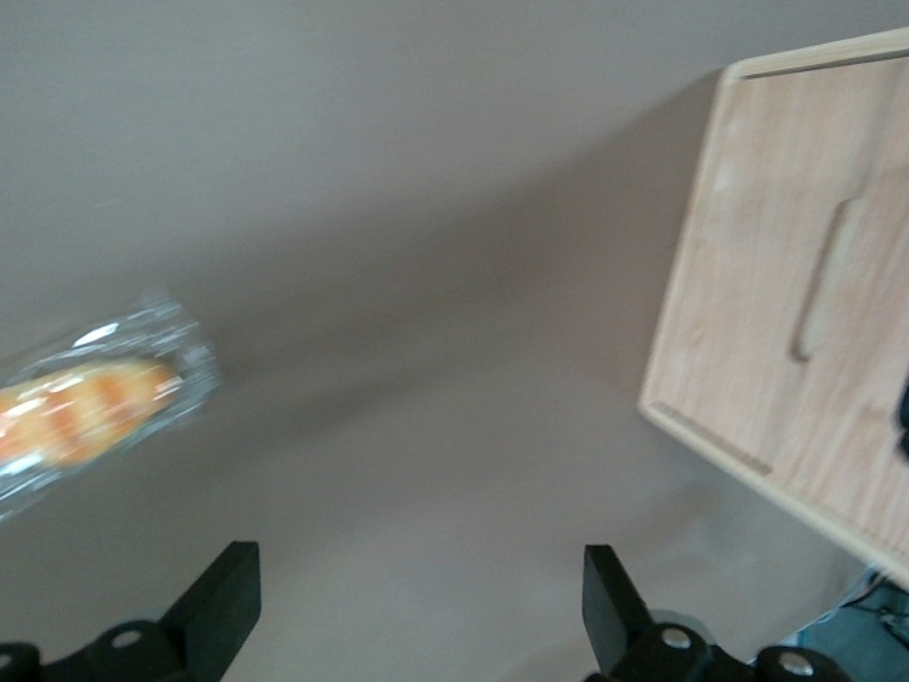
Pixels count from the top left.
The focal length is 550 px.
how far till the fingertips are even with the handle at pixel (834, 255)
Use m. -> About 0.250 m.
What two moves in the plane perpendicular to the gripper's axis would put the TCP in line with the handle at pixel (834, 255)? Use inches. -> 11.3 in right; 3.1 in up.
